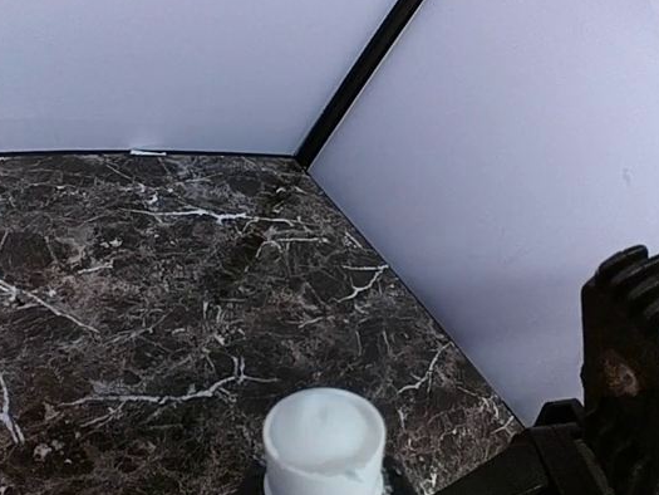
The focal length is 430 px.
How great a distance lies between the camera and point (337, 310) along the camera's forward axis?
23.22 inches

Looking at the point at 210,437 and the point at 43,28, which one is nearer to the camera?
the point at 210,437

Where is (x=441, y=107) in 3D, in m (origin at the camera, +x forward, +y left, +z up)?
(0.741, -0.205, 0.254)

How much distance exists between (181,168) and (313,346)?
1.097 feet

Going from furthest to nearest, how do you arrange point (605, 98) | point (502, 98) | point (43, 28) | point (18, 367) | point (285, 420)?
point (502, 98) → point (605, 98) → point (43, 28) → point (18, 367) → point (285, 420)

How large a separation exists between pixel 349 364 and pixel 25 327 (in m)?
0.371

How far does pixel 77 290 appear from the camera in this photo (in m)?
0.379

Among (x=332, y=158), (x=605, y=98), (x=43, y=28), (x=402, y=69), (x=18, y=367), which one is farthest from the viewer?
(x=332, y=158)

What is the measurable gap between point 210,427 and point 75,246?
24.1 centimetres

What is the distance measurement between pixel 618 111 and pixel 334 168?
0.570 m

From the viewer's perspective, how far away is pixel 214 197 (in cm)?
61.9

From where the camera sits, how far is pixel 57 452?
26.3 cm

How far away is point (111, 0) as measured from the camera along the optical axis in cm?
41.6

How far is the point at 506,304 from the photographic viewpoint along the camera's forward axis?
70.7cm

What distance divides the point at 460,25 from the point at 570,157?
30.8 cm

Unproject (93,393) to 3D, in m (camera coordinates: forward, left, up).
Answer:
(0.319, 0.203, -0.127)

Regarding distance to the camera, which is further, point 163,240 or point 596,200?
point 596,200

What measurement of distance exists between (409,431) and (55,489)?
15.70 inches

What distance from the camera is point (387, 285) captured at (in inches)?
28.03

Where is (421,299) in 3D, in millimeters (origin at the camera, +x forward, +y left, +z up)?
(809, -175, -99)

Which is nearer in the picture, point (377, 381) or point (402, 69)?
point (377, 381)

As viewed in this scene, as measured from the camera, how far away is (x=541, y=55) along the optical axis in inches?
24.11

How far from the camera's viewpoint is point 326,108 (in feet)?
2.842
